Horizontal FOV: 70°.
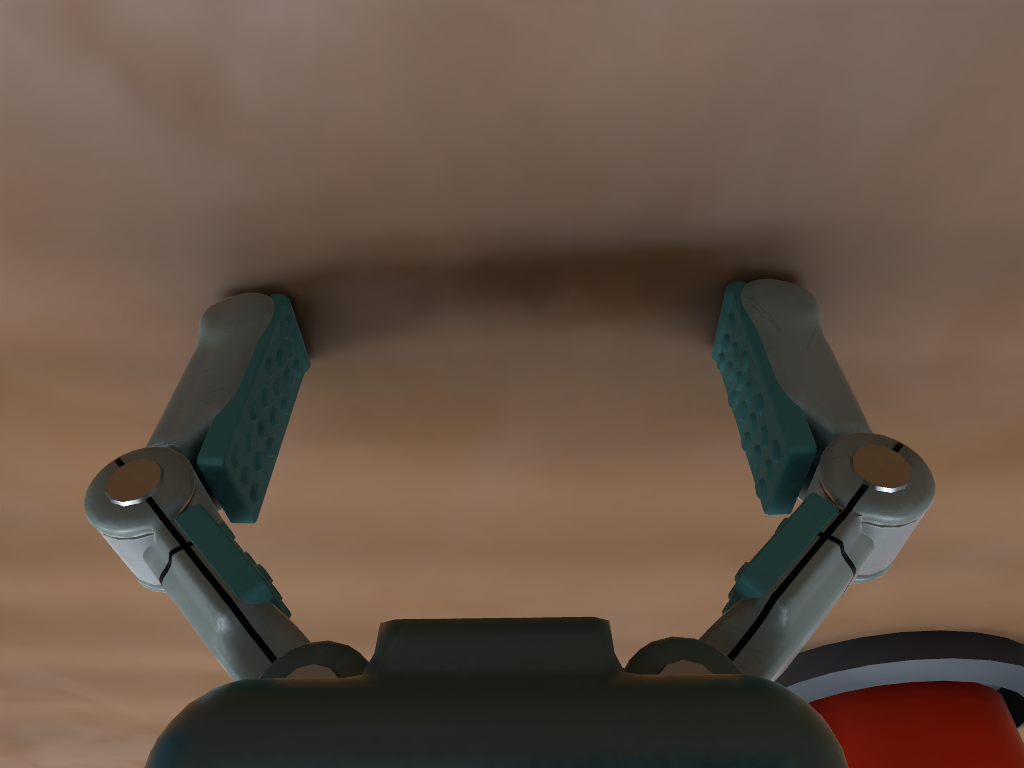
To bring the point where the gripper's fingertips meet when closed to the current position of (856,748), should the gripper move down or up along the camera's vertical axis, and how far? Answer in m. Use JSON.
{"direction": "down", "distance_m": 0.113}

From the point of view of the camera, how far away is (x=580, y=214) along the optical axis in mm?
105

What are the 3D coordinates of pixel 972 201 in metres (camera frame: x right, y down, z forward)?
(0.065, -0.026, 0.103)

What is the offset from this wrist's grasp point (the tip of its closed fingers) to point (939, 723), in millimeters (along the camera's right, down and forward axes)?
(119, 104, 81)

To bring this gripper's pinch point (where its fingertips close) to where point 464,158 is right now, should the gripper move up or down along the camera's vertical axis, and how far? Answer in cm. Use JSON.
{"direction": "up", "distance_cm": 2.1}

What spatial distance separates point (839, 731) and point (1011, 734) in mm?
47

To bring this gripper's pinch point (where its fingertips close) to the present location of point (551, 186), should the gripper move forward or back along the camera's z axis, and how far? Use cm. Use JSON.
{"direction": "back", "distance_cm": 1.8}

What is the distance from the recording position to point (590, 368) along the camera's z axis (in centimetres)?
12.8

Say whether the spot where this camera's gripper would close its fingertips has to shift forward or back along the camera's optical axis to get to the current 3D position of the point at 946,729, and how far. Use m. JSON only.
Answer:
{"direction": "forward", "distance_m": 0.080}

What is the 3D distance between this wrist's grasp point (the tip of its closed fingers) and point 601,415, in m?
0.030

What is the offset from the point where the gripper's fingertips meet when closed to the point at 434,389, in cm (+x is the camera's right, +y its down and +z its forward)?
(-1.3, 1.1, 1.3)

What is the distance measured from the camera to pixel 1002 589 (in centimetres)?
18.7

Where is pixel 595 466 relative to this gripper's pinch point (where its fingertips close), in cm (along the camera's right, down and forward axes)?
(1.8, 2.7, 2.9)

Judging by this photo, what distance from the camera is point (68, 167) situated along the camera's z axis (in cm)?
10.0

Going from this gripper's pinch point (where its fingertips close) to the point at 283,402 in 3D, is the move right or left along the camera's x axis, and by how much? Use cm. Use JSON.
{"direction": "left", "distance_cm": 3.5}

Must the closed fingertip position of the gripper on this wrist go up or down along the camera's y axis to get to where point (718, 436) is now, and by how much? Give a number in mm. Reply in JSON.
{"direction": "down", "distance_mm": 20}

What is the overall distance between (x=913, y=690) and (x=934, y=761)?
0.019m

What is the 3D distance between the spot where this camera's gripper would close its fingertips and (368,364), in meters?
0.027

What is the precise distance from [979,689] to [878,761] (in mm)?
39

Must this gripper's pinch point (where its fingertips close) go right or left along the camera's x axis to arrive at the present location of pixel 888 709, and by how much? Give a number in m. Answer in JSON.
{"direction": "right", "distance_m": 0.108}
